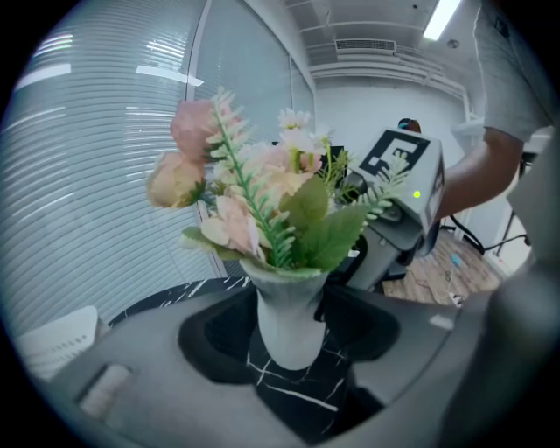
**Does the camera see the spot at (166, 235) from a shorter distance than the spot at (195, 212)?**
yes

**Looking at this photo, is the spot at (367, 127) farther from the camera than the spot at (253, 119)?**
yes

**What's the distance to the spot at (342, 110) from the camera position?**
The spot at (342, 110) appears at a camera distance of 176.5 centimeters.

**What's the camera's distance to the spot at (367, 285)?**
The distance between the camera and the spot at (367, 285) comes out to 9.2 centimeters.

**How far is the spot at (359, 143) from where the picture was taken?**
From the viewpoint of this photo, the spot at (359, 143) is 186.3 centimeters away.

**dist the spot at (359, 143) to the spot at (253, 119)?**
The 3D distance between the spot at (359, 143) and the spot at (253, 119) comes to 201.1 centimeters.

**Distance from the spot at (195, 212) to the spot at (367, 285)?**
The distance of the spot at (367, 285) from the spot at (195, 212) is about 59.1 centimeters.

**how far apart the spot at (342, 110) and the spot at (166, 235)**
The 3D distance between the spot at (342, 110) and the spot at (166, 235) comes to 281.5 centimeters.

